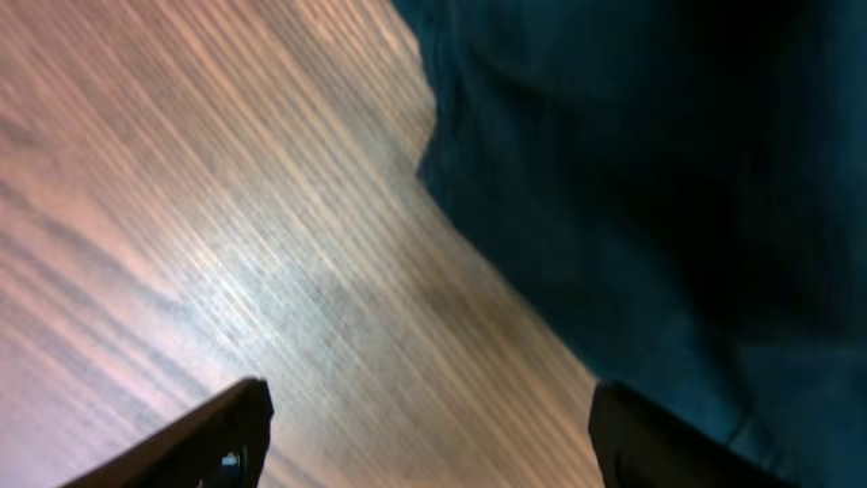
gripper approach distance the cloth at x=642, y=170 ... 5.4 cm.
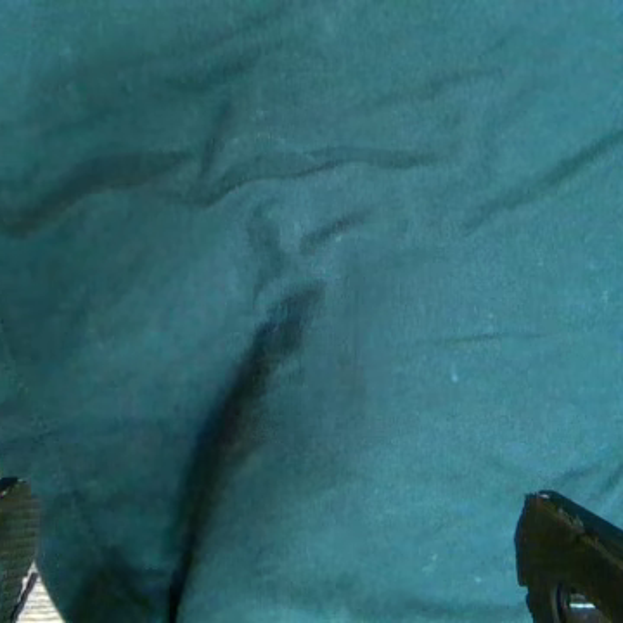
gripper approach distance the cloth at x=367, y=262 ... 11.2 cm.
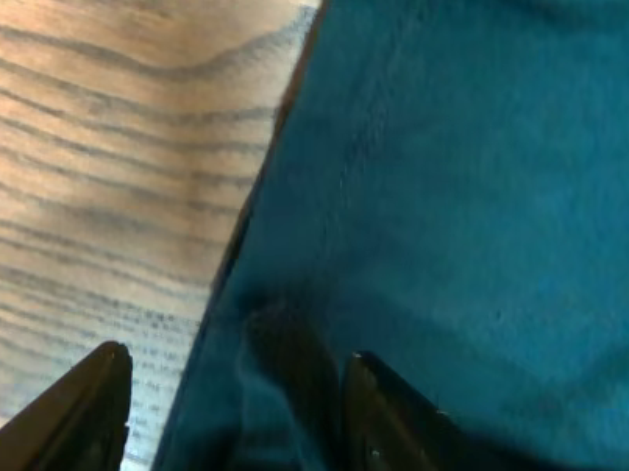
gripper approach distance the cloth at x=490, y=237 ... 3.3 cm.
